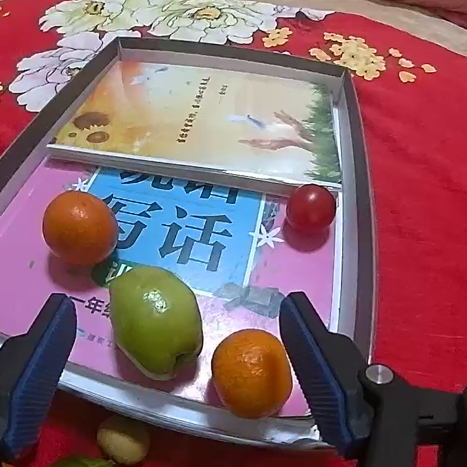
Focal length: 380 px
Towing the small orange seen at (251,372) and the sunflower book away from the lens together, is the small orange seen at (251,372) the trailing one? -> Yes
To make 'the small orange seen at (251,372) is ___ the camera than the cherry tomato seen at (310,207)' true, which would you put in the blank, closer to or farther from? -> Closer to
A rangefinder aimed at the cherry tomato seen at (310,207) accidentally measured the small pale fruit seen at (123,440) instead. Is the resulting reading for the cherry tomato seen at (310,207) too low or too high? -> Too low
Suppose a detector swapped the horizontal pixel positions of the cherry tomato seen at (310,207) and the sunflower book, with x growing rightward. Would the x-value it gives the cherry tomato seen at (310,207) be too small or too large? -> Too small
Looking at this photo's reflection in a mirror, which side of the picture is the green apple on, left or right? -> Right
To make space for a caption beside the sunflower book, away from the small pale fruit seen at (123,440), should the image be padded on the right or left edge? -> Right
